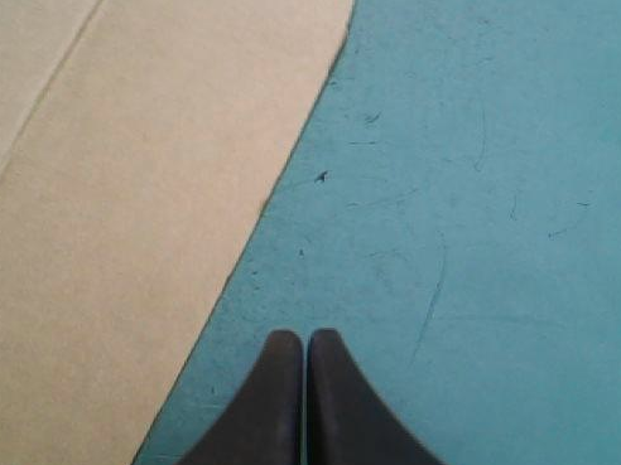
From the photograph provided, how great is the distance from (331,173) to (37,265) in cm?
11.1

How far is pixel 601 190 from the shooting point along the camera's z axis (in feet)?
0.806

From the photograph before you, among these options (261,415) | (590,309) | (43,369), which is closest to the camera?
(261,415)

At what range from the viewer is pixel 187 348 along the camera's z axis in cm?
21.3

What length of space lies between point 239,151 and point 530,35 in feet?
0.437

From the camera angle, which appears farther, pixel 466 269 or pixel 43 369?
pixel 466 269

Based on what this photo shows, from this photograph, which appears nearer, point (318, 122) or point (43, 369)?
point (43, 369)

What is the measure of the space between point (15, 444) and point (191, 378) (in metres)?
0.057

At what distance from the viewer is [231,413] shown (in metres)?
0.088

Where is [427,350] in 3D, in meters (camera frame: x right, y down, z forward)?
(0.042, 0.043, 0.228)

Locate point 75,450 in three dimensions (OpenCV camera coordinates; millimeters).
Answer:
(-73, 67, 195)

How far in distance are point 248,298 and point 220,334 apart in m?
0.016

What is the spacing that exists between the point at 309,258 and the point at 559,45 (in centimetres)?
13.9

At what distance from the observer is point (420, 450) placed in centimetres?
8.0

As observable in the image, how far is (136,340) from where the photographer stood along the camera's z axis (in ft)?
0.678

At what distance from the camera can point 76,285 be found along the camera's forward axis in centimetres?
20.5

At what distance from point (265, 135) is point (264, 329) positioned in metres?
0.075

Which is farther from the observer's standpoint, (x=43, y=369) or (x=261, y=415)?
(x=43, y=369)

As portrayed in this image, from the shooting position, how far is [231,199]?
0.230 metres

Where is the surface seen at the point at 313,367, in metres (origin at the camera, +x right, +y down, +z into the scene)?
(0.000, 0.022, 0.103)

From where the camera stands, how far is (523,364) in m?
0.227

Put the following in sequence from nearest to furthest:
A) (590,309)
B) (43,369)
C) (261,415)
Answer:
1. (261,415)
2. (43,369)
3. (590,309)

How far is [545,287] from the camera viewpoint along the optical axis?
235mm
